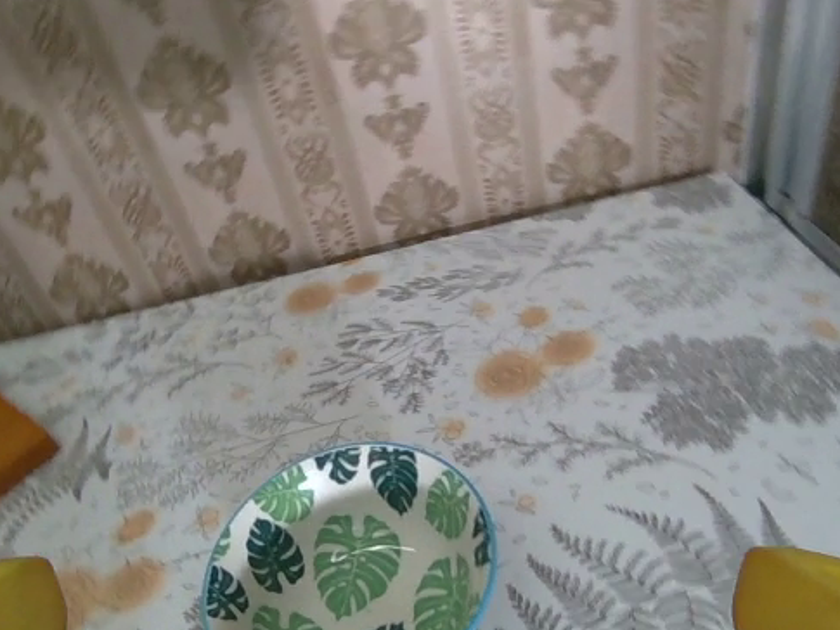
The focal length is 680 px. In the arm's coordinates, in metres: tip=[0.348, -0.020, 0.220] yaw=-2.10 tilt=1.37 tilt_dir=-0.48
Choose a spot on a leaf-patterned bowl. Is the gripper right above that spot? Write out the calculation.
Leaf-patterned bowl: pixel (352, 582)
Where the gripper would land: below the picture
Offset right in the picture ≈ -0.064 m
Offset up in the picture ≈ 0.127 m
Picture right, in the arm's axes = (cos(yaw), sin(yaw)) = (cos(-2.10), sin(-2.10)) = (-0.505, -0.863)
Picture up, in the arm's axes = (-sin(yaw), cos(yaw)) = (0.863, -0.505)
Move = offset right * picture right + offset up * picture up = -0.064 * (-0.505, -0.863) + 0.127 * (0.863, -0.505) = (0.142, -0.009) m
Target = tip + move = (0.348, -0.020) + (0.142, -0.009) = (0.490, -0.029) m
Length of the move = sqrt(0.142^2 + (-0.009)^2) = 0.142 m
Lined up (within 0.02 m)? 0.142 >= 0.02, so no
